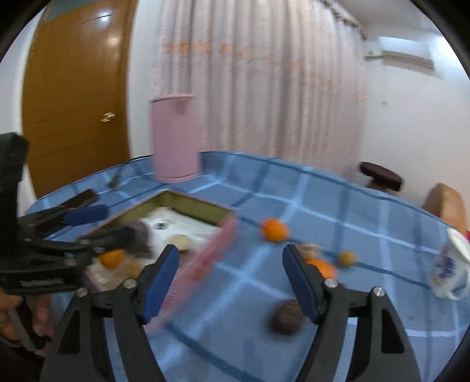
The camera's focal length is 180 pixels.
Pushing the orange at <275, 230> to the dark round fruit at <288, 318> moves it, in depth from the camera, closer
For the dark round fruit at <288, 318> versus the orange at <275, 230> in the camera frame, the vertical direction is down.
